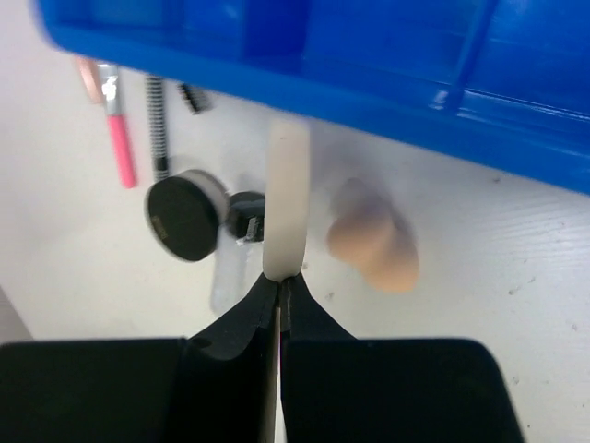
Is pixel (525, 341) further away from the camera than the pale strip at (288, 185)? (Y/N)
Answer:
Y
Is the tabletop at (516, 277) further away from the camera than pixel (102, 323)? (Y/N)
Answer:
N
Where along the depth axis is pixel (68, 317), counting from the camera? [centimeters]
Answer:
47.0 centimeters
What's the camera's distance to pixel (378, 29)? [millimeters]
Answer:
168 millimeters
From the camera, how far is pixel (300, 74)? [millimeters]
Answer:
125 millimeters
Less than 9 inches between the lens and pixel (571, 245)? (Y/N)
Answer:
Y
